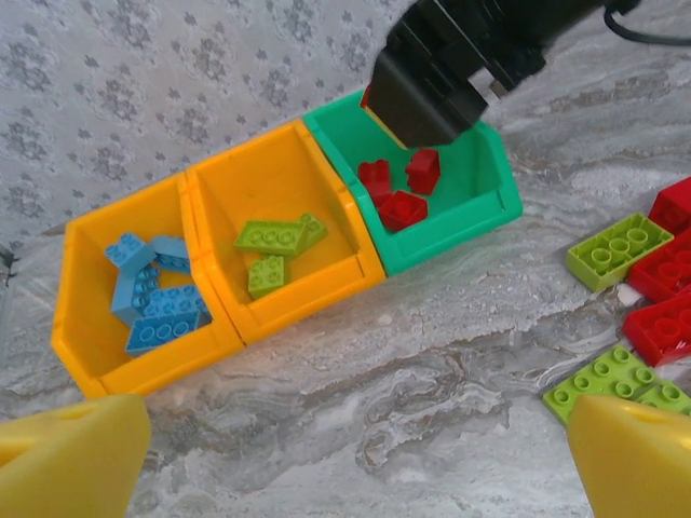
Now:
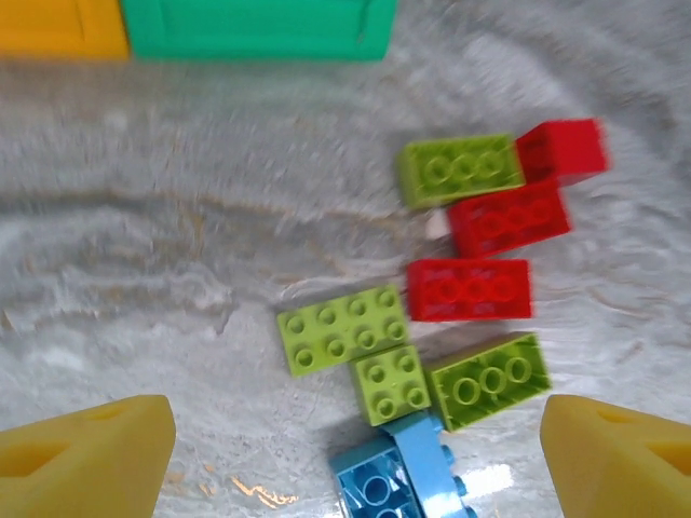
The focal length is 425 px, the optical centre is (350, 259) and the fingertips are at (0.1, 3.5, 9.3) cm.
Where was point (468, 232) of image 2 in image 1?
[655, 284]
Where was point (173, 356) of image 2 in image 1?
[483, 453]
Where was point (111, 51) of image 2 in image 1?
[378, 278]
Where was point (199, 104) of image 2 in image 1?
[425, 291]
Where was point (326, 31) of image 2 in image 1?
[482, 216]
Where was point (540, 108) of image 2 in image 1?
[653, 189]
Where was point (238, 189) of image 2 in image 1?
[472, 328]
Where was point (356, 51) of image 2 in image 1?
[503, 218]
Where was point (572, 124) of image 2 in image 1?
[682, 183]
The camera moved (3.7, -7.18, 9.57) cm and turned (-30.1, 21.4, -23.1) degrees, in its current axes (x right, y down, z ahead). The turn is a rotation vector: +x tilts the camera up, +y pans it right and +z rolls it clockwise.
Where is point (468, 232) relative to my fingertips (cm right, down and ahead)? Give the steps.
In image 1: (655, 284)
Lens distortion: small
Corrected for the turn = (655, 284) rotated by (30.1, -21.4, 23.1) degrees = (480, 145)
Shift in y = 145 − 232 = -87 px
Pixels from centre = 145 − 259 = -114 px
Depth = (focal length × move down − pixels from centre × move ahead) / shift = (425 × (-7.18) − (-114) × 9.57) / (-87) = (-3051.5 − (-1090.98)) / (-87) = -1960.52 / (-87) = 22.5 cm
Right of the camera = (x − centre x) × depth / focal length = (468 − 350) × 22.5 / 425 = 6.2 cm
Down from the camera = (y − centre y) × depth / focal length = (232 − 259) × 22.5 / 425 = -1.4 cm
Offset = (right, down, depth) − fingertips = (6.2, -1.4, 22.5) − (0.1, 3.5, 9.3) = (6.1, -4.9, 13.2) cm
Between the fingers? no
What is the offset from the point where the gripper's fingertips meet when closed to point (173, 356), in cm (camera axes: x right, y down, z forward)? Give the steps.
In image 1: (483, 453)
Lens distortion: small
Corrected for the turn = (483, 453) rotated by (30.1, -21.4, 23.1) degrees = (282, 221)
Shift in y = 221 − 356 = -135 px
Pixels from centre = 221 − 259 = -38 px
Depth = (focal length × move down − pixels from centre × move ahead) / shift = (425 × (-7.18) − (-38) × 9.57) / (-135) = (-3051.5 − (-363.66)) / (-135) = -2687.84 / (-135) = 19.9 cm
Right of the camera = (x − centre x) × depth / focal length = (173 − 350) × 19.9 / 425 = -8.3 cm
Down from the camera = (y − centre y) × depth / focal length = (356 − 259) × 19.9 / 425 = 4.5 cm
Offset = (right, down, depth) − fingertips = (-8.3, 4.5, 19.9) − (0.1, 3.5, 9.3) = (-8.4, 1.0, 10.6) cm
Between the fingers? no
